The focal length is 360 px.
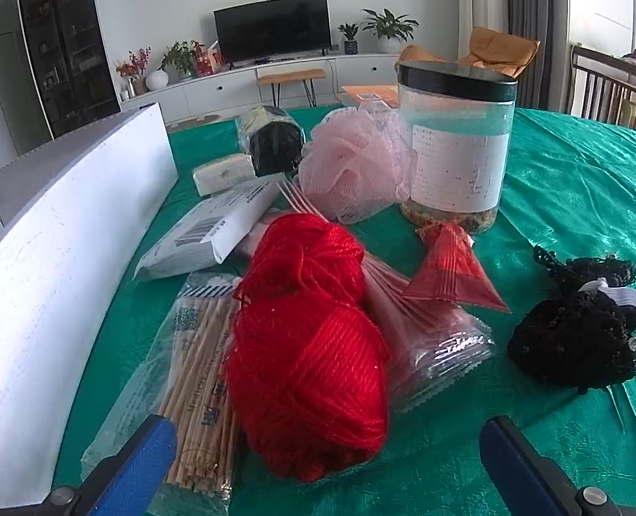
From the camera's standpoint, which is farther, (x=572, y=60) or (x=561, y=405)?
(x=572, y=60)

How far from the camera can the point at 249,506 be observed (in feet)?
0.380

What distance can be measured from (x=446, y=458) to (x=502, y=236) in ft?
0.582

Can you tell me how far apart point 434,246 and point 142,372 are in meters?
0.161

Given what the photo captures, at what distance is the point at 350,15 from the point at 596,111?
191.1 centimetres

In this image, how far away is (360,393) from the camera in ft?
0.355

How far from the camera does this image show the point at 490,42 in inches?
75.20

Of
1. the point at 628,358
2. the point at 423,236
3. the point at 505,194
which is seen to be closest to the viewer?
the point at 628,358

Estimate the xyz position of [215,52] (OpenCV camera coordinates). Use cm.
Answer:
(-81.4, -168.8, 247.3)

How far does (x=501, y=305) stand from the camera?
5.14 inches

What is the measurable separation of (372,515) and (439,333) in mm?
80

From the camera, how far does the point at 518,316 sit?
18.1 centimetres

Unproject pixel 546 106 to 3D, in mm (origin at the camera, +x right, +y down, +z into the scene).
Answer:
(1655, -1208, 2115)

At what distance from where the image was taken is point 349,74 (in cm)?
253.5

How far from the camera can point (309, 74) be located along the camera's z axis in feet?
7.811

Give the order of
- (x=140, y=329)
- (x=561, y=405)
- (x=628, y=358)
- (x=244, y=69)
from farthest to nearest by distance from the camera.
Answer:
(x=244, y=69) > (x=140, y=329) > (x=561, y=405) > (x=628, y=358)

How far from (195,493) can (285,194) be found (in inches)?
7.69

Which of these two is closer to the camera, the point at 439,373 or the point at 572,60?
the point at 439,373

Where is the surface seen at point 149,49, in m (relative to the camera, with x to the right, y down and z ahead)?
(-1.396, -1.829, 2.422)

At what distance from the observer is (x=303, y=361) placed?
0.357 feet

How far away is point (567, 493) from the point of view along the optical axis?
0.053 metres

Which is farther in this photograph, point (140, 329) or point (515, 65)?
point (515, 65)

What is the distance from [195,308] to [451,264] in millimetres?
130
